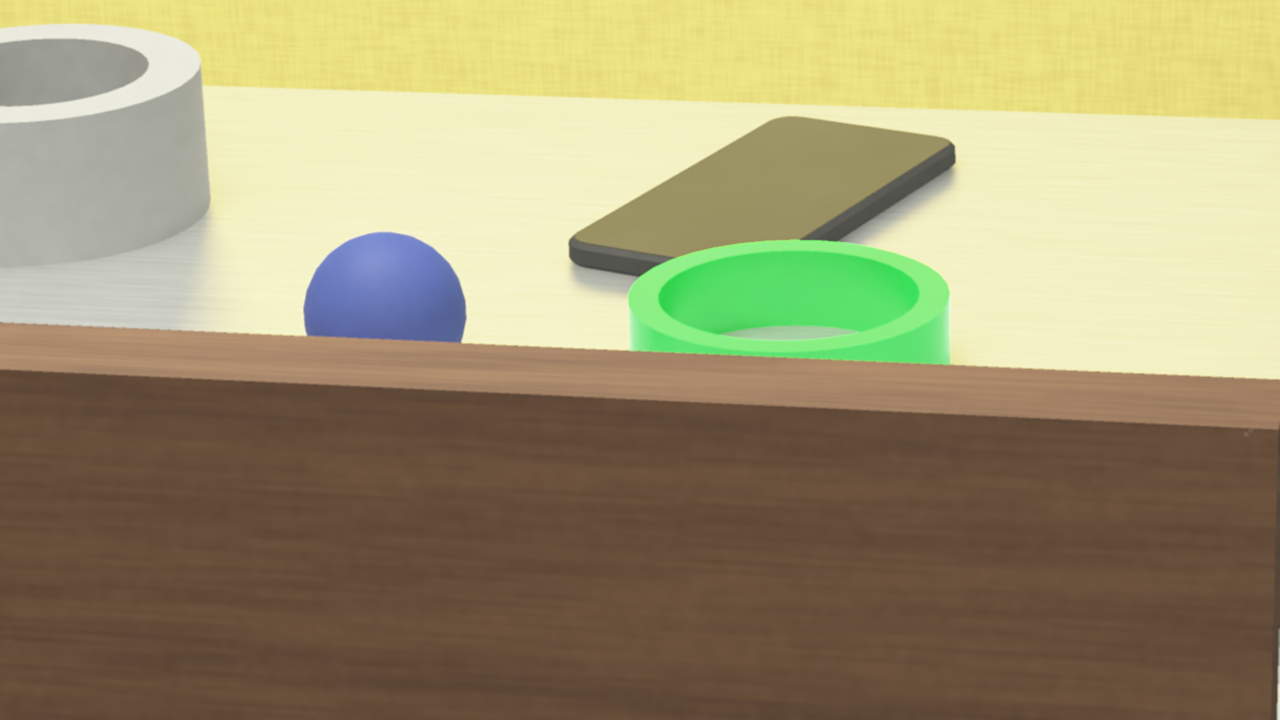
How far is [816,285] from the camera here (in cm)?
121.7

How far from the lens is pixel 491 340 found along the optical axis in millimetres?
1220

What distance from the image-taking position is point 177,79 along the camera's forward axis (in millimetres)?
1315

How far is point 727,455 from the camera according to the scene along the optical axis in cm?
61.0

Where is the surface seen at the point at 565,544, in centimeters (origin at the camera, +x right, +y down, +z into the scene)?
(-1.1, 2.8, 62.1)

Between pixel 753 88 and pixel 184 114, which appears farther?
pixel 753 88

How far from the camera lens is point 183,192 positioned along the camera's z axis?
4.327ft

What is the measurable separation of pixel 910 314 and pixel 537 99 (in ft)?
1.035

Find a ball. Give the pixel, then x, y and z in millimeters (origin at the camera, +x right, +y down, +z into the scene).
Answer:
[385,292], at (-72, -19, 1153)

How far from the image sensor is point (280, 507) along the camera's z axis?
0.629 m

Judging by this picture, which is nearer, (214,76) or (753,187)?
(753,187)

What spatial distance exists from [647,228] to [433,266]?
0.137 meters

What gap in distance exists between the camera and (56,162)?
4.214 ft

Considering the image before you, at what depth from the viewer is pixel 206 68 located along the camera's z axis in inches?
68.54

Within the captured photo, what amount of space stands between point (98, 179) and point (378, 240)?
0.161 metres

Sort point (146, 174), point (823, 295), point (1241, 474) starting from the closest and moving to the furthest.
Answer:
1. point (1241, 474)
2. point (823, 295)
3. point (146, 174)

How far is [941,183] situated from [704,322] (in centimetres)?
16.0

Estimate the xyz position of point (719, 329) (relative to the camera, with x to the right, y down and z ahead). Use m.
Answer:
(0.024, -0.009, 1.217)
